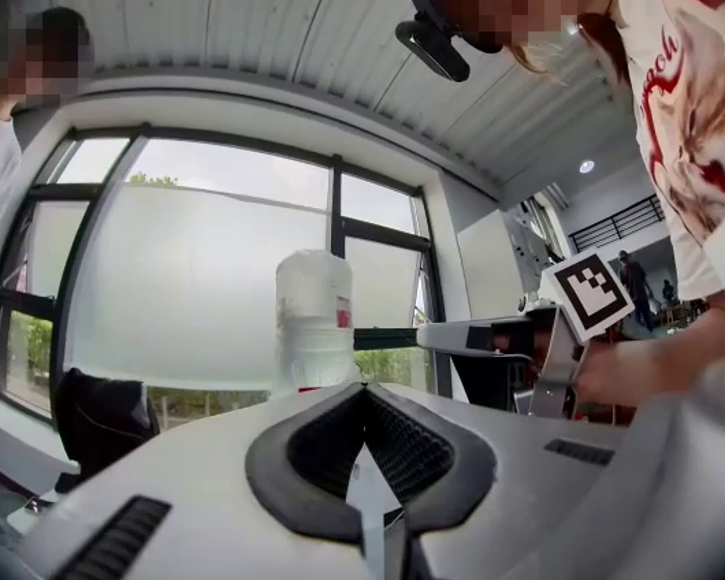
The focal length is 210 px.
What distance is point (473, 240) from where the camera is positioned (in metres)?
1.462

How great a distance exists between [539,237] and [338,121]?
2074 millimetres

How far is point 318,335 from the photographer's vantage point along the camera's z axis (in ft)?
1.959

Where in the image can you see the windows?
(196, 275)

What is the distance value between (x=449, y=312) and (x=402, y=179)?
1433 mm

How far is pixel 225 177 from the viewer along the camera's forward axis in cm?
125.3

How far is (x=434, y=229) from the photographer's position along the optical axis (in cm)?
187.3

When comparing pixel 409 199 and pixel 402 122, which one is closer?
pixel 402 122

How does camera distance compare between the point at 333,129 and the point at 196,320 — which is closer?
the point at 196,320

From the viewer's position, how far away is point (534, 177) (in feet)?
6.371

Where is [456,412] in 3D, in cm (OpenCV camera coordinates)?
(3.6, 4.8, 7.0)

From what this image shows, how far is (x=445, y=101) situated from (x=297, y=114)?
1.321 meters

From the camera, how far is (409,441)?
0.233 ft

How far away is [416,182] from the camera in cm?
202.8

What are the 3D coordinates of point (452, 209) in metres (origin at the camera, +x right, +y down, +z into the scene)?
(0.832, -0.738, 1.741)

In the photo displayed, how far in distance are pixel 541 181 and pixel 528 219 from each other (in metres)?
1.418

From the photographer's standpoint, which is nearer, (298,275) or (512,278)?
(298,275)

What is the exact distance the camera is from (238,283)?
45.43 inches
